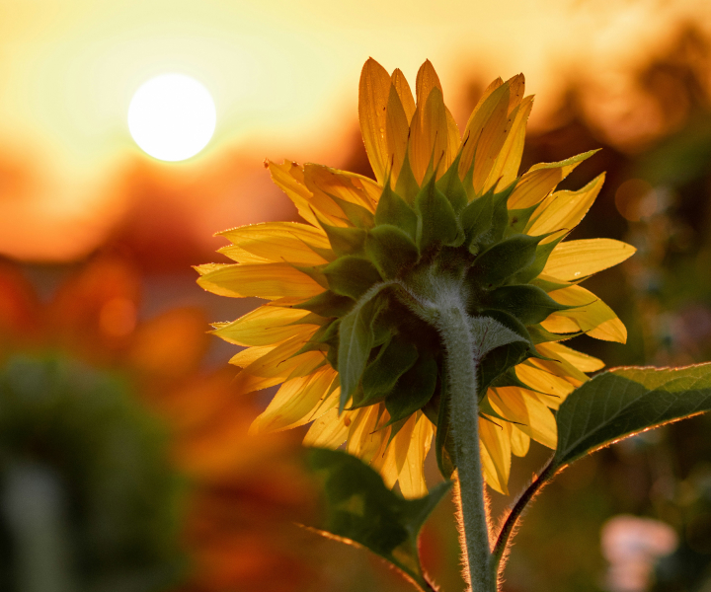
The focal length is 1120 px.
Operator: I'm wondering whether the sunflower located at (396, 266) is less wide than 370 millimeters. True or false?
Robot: True.
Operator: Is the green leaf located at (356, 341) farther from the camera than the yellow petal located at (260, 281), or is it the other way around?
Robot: yellow petal
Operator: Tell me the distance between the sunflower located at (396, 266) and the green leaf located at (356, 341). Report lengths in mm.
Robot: 44
